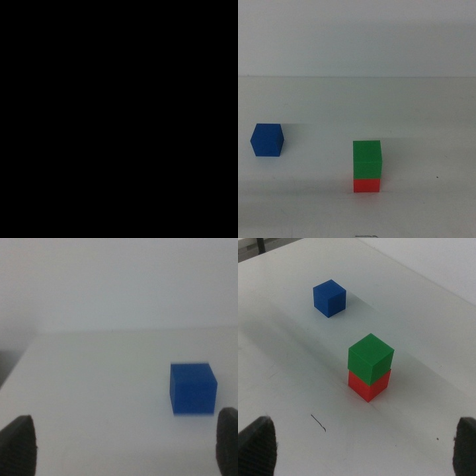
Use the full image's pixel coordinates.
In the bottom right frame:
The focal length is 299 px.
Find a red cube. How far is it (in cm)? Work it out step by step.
Pixel: (368, 388)
Opposite edges: (349, 386), (387, 385)
Size in pixels = √((387 - 349)² + (386 - 385)²) = 38 px
Real size ≈ 6.8 cm
Distance from the camera = focal length × real size / size in pixels = 299 × 6.8 / 38 = 53.5 cm
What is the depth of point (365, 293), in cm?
71.3
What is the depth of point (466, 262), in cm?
68.1
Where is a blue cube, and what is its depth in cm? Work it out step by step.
Pixel: (329, 297)
Opposite edges: (322, 283), (337, 313)
Size in pixels = √((337 - 322)² + (313 - 283)²) = 34 px
Real size ≈ 7.0 cm
Distance from the camera = focal length × real size / size in pixels = 299 × 7.0 / 34 = 61.6 cm
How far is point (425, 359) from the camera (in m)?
0.59
